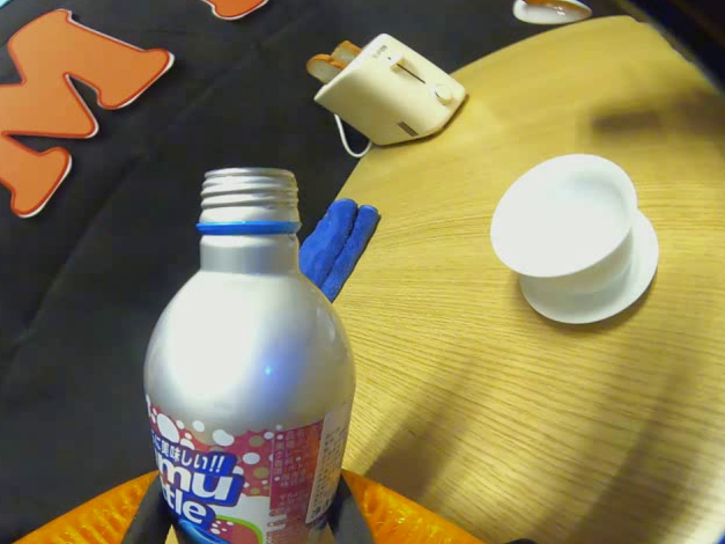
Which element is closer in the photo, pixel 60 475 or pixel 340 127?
pixel 60 475

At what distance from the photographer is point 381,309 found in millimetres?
315

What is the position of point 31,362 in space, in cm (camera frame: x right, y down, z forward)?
(-39.2, 11.6, 30.1)

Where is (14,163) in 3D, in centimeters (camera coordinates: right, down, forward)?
(-43.0, -19.4, 30.9)

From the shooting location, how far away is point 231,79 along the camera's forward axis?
1.433ft

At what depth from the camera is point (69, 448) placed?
317mm

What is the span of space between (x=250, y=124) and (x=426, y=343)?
1.329 feet

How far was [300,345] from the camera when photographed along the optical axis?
8.3 centimetres

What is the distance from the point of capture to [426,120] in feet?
1.435

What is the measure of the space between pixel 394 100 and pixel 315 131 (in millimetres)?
156

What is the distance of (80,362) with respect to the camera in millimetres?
342

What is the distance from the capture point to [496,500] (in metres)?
0.134

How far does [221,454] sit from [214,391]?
0.064 ft

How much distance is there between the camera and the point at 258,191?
0.085 meters

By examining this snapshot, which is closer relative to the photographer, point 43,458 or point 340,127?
point 43,458

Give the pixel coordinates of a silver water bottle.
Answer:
(249,389)

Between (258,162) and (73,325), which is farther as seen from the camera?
(258,162)

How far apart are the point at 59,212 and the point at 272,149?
0.305 metres

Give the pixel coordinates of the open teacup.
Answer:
(566, 221)
